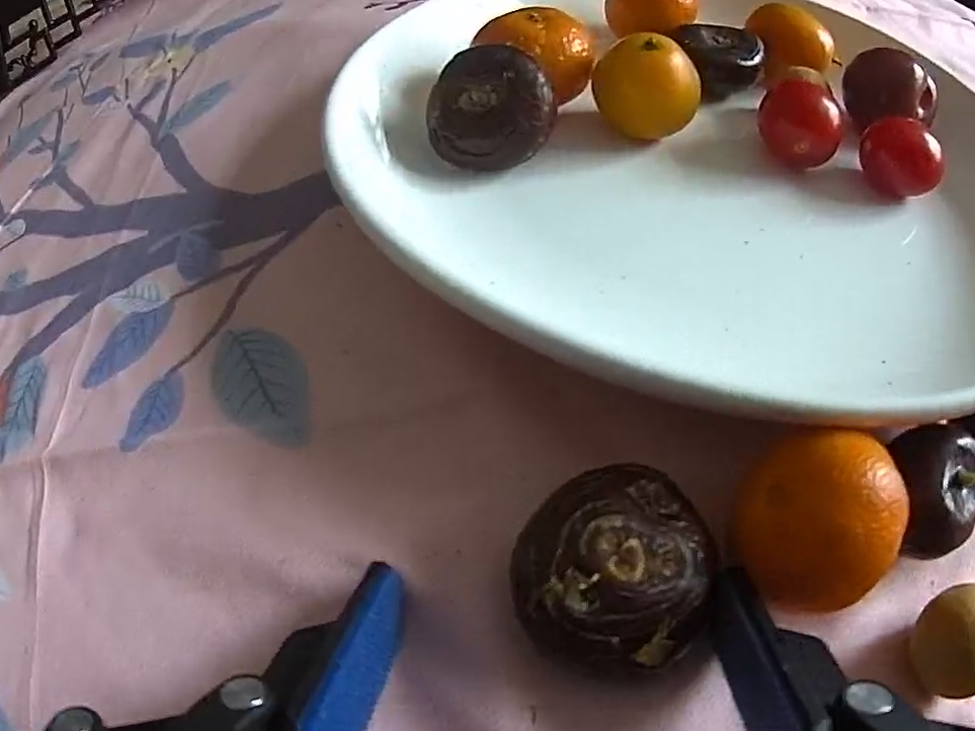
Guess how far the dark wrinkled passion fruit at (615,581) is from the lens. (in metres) 0.104 m.
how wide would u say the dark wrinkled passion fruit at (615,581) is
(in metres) 0.038 m.
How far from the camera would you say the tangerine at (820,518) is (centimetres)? 10.2 cm.
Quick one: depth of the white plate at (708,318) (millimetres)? 154 mm.
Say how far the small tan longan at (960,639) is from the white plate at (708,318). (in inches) 3.9 in.
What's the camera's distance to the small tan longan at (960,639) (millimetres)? 99 mm.
